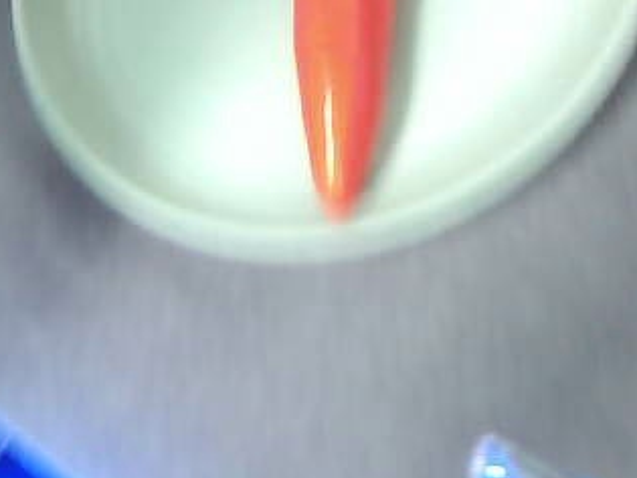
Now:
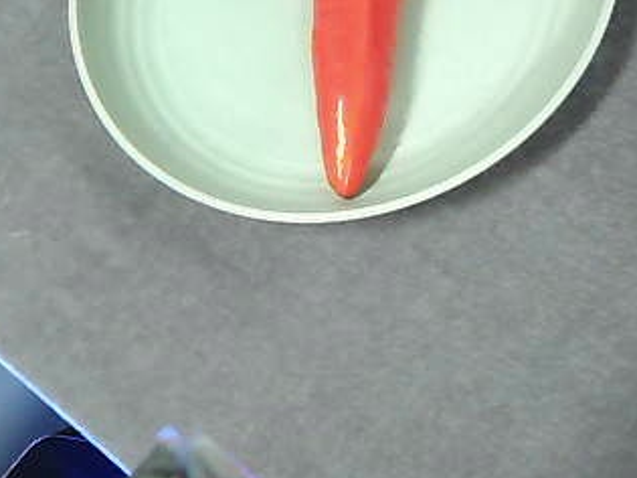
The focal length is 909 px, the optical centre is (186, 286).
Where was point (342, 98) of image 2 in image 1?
[329, 95]
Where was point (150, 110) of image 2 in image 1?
[113, 112]
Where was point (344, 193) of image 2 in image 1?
[337, 208]
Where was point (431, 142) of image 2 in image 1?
[435, 142]
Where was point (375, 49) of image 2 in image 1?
[366, 38]
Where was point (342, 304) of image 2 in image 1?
[339, 331]
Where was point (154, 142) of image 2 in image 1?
[119, 151]
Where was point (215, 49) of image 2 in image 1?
[184, 37]
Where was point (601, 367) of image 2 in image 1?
out of view
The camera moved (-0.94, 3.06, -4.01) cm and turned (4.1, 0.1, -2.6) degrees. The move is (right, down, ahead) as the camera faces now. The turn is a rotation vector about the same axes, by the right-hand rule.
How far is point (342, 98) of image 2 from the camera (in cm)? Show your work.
Same point in image 1: (329, 95)
Lens distortion: small
With the camera's turn undone = (329, 95) rotated by (-4.1, -0.1, 2.6) degrees = (333, 169)
Parallax in y = 169 - 98 = 71 px
Pixels from centre = 169 - 286 = -117 px
Depth = (focal length * move down - pixels from centre * move ahead) / parallax = (909 * 3.06 - (-117) * (-4.01)) / 71 = (2781.54 - 469.17) / 71 = 2312.37 / 71 = 32.6 cm
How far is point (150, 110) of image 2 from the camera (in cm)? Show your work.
Same point in image 1: (113, 112)
Lens distortion: small
With the camera's turn undone = (113, 112) rotated by (-4.1, -0.1, 2.6) degrees = (119, 175)
Parallax in y = 175 - 110 = 65 px
Pixels from centre = 175 - 286 = -111 px
Depth = (focal length * move down - pixels from centre * move ahead) / parallax = (909 * 3.06 - (-111) * (-4.01)) / 65 = (2781.54 - 445.11) / 65 = 2336.43 / 65 = 35.9 cm
